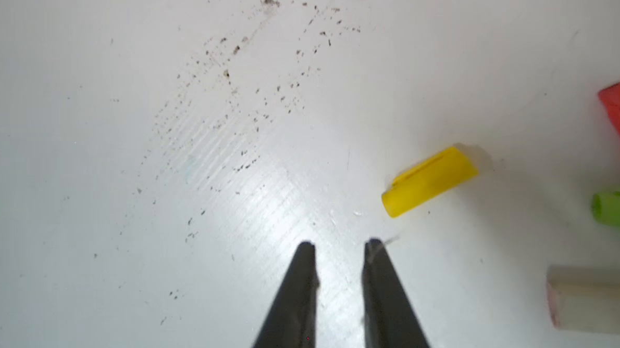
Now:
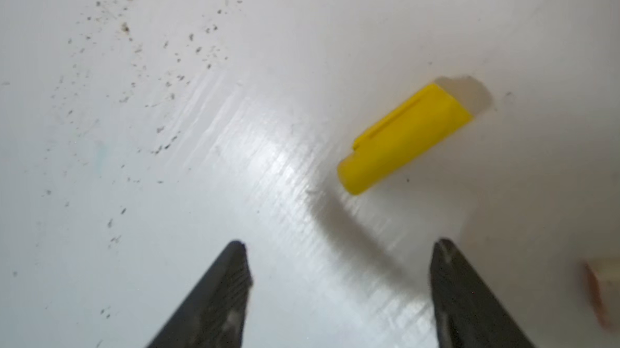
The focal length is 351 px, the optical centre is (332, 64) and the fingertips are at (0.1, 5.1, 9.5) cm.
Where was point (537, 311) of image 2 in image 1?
[513, 313]
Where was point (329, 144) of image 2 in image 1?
[376, 180]
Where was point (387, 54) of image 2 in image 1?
[422, 123]
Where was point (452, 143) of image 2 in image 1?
[462, 189]
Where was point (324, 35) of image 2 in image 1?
[378, 102]
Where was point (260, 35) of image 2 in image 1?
[331, 95]
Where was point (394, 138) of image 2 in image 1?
[424, 180]
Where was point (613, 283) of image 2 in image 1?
[563, 295]
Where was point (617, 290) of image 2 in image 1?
[565, 300]
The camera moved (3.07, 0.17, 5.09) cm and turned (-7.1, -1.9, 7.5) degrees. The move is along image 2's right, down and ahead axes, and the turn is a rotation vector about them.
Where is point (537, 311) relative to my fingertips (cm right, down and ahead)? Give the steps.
In image 1: (513, 313)
Lens distortion: small, but non-square pixels can throw off triangulation
Depth ≈ 9.7 cm
Right of the camera ≈ 5.7 cm
Down from the camera ≈ 6.4 cm
Offset = (right, down, depth) − fingertips = (5.7, 6.4, 9.7) − (0.1, 5.1, 9.5) = (5.6, 1.3, 0.2) cm
Between the fingers? no
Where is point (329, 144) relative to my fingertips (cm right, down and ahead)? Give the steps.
In image 1: (376, 180)
Lens distortion: small
Without the rotation = (376, 180) rotated by (7.1, 1.9, -7.5) degrees = (398, 127)
Parallax in x = 398 − 329 = 69 px
Pixels from centre = 398 − 332 = 66 px
Depth = (focal length × move right − pixels from centre × move ahead) / parallax = (351 × 3.07 − 66 × 5.09) / 69 = (1077.57 − 335.94) / 69 = 741.63 / 69 = 10.7 cm
Right of the camera ≈ -0.1 cm
Down from the camera ≈ 2.3 cm
Offset = (right, down, depth) − fingertips = (-0.1, 2.3, 10.7) − (0.1, 5.1, 9.5) = (-0.2, -2.8, 1.2) cm
Between the fingers? no
